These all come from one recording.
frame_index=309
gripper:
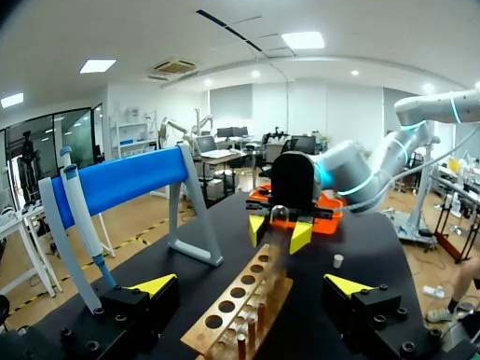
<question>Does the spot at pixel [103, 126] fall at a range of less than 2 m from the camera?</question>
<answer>No.</answer>
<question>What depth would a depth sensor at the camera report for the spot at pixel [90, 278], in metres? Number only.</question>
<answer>1.2</answer>
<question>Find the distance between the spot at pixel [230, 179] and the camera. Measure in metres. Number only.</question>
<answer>3.0</answer>
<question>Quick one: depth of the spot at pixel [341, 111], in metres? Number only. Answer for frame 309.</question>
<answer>4.4</answer>
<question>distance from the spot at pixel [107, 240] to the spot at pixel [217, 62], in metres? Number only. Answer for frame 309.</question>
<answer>3.9</answer>
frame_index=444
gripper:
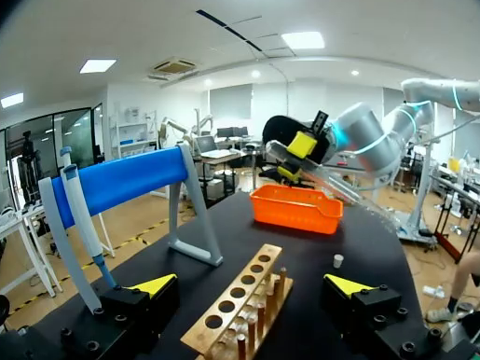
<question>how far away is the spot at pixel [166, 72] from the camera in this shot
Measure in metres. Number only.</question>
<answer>3.8</answer>
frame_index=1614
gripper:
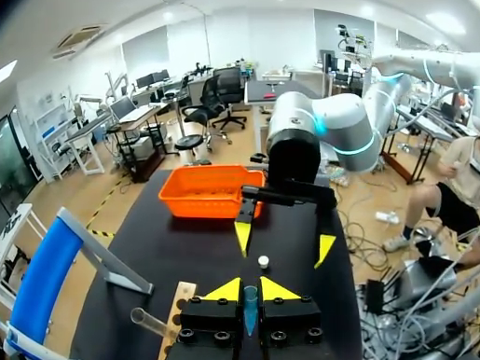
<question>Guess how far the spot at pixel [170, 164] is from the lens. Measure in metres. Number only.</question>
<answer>2.4</answer>
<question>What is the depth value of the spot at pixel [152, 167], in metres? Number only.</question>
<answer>2.4</answer>
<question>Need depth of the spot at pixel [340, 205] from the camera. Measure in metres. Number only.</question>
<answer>1.6</answer>
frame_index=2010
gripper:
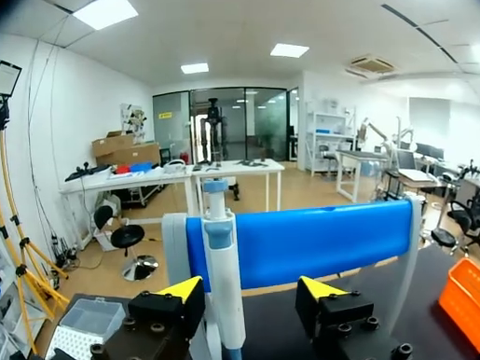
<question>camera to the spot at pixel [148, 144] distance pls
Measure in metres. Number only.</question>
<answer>3.0</answer>
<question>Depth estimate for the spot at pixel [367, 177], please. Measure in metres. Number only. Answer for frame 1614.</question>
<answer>1.8</answer>
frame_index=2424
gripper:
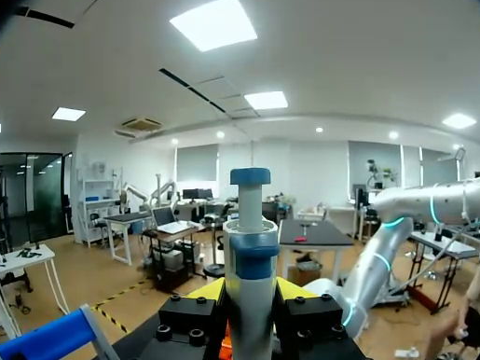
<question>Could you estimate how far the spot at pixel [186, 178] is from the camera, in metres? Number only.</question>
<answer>6.2</answer>
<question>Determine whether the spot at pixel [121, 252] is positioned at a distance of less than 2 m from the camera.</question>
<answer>No.</answer>
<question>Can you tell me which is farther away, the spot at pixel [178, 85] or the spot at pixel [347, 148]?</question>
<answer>spot at pixel [347, 148]</answer>
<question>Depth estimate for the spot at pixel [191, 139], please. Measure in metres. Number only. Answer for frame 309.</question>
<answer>2.8</answer>
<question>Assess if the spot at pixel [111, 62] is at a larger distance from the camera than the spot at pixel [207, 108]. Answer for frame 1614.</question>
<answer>Yes.</answer>
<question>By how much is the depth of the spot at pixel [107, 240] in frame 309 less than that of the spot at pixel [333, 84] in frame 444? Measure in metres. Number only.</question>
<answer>2.8</answer>
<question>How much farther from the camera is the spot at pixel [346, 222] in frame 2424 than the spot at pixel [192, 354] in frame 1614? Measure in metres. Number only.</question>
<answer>4.4</answer>
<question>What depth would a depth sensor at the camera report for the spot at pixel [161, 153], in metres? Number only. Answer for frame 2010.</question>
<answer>4.0</answer>
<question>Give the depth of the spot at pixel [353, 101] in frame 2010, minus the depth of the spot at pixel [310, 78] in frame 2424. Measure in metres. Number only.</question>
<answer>1.9</answer>
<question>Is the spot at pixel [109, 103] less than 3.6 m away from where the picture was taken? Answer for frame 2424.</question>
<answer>Yes.</answer>
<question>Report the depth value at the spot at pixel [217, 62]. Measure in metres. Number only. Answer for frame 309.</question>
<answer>3.8</answer>
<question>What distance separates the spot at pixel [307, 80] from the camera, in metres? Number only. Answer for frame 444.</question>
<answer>4.6</answer>
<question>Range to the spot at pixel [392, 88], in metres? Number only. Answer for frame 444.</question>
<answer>3.5</answer>
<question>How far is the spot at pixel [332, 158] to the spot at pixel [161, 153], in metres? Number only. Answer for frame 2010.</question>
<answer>3.7</answer>
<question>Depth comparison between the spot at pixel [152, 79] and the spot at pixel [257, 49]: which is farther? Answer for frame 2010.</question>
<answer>spot at pixel [152, 79]</answer>
